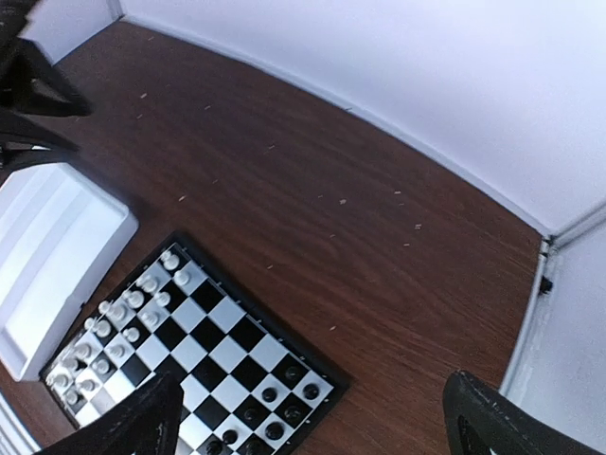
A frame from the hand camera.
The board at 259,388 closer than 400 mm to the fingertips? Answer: yes
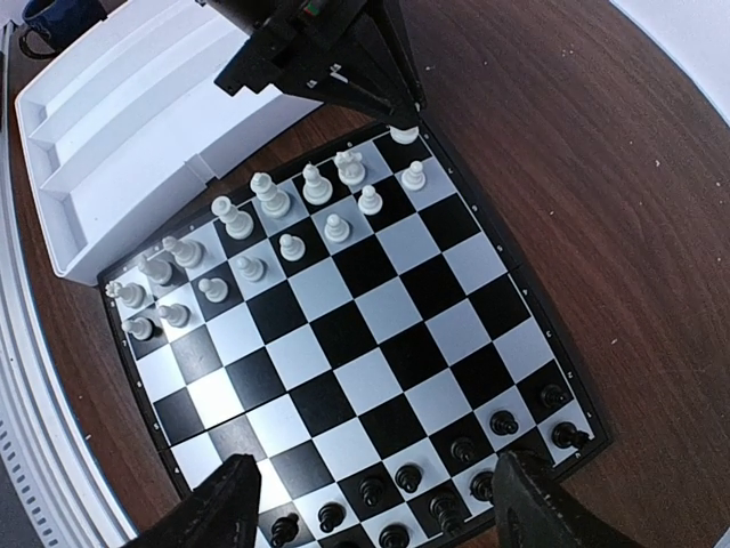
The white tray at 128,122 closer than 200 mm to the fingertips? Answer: no
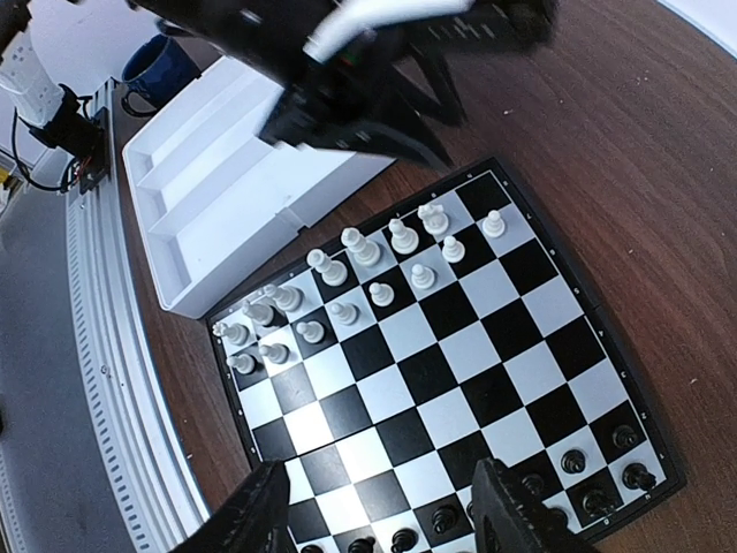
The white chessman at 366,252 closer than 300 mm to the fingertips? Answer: yes
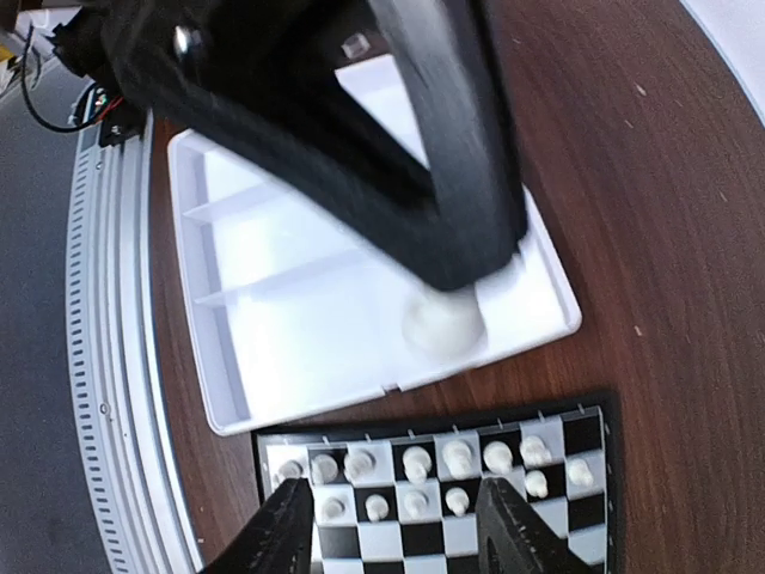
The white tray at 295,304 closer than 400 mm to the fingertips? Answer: yes
